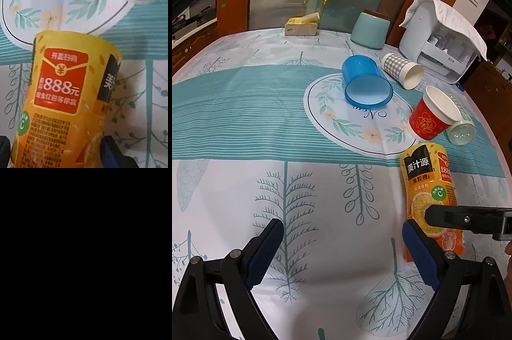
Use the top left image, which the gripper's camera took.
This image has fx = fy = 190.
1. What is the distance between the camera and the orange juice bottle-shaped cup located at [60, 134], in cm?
Approximately 9.3 centimetres
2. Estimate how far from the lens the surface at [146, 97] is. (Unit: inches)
Approximately 5.2 inches
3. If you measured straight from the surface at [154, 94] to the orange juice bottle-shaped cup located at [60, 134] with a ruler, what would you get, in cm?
Approximately 7.6 centimetres
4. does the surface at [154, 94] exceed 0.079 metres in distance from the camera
Yes
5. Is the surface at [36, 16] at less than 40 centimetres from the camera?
Yes
